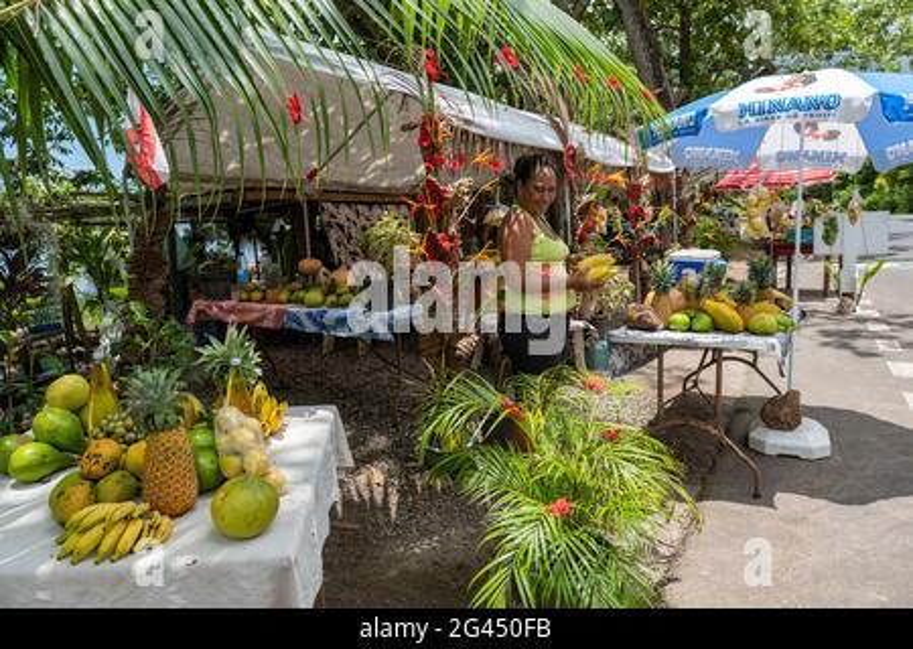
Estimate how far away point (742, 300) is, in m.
4.484
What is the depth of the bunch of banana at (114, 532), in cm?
194.5
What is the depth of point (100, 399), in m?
2.566
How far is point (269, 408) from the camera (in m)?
2.869
